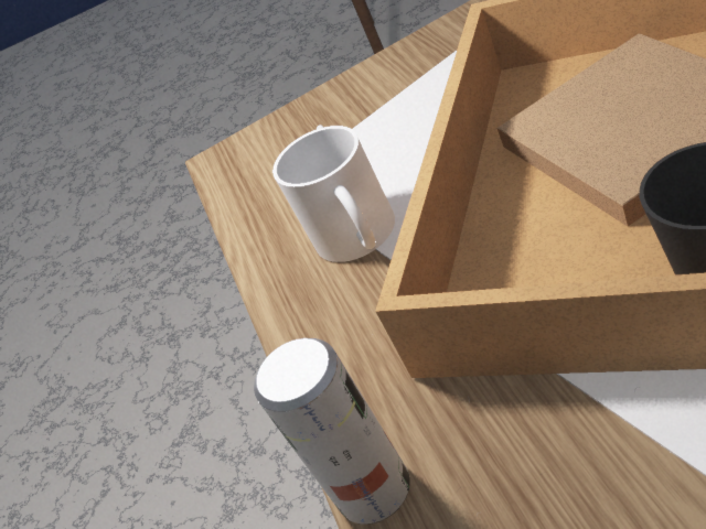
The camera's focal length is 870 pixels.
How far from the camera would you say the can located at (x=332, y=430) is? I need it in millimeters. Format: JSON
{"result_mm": 505}

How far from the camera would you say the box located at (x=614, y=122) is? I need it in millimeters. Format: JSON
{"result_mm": 721}

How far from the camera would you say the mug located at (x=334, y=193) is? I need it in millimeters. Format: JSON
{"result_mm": 717}

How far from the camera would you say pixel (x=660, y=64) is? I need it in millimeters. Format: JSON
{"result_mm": 754}

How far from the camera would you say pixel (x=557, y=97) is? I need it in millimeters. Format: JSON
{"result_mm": 777}

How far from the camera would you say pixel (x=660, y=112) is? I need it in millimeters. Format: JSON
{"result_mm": 708}

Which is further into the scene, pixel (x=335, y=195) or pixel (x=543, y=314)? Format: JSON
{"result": "pixel (x=335, y=195)"}

